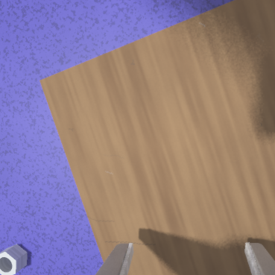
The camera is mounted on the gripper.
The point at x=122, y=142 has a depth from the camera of 13 cm.
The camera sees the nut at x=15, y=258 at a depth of 16 cm.
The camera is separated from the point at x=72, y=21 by 14 cm.
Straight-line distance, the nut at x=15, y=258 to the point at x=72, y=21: 16 cm.
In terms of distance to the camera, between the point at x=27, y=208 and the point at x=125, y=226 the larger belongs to the point at x=27, y=208.
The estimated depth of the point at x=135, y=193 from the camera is 13 cm.
